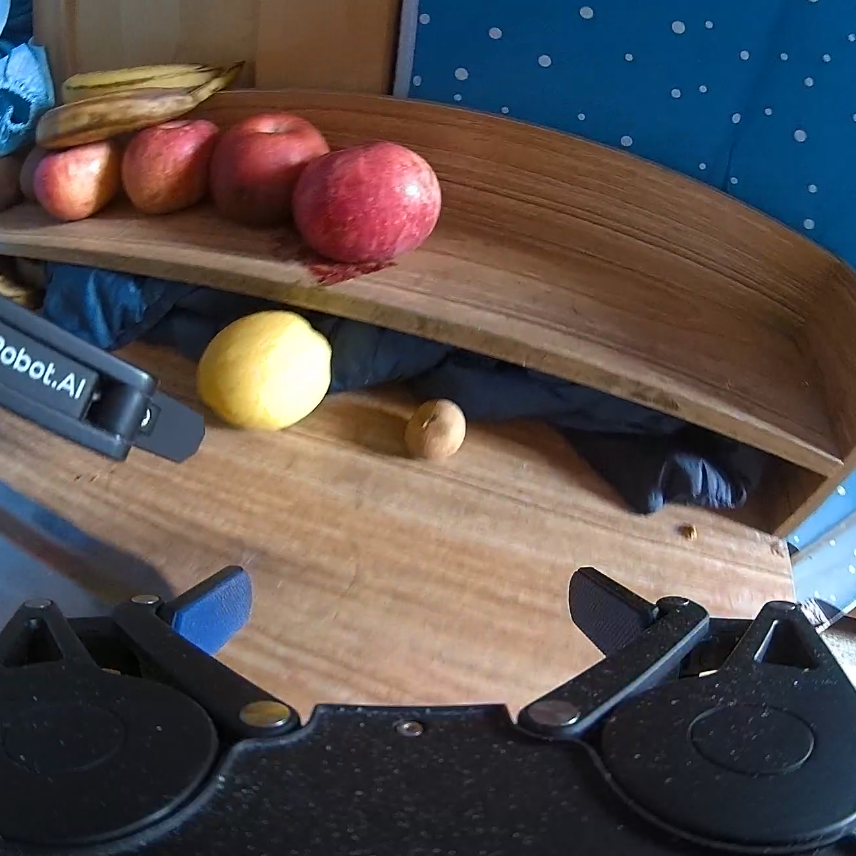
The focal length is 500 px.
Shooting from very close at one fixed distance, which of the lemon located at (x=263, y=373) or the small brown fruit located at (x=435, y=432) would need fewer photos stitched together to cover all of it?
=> the small brown fruit
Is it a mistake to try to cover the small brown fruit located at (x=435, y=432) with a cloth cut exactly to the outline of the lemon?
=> no
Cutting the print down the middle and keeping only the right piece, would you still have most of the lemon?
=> no
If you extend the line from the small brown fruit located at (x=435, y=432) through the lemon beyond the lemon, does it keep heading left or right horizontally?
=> left
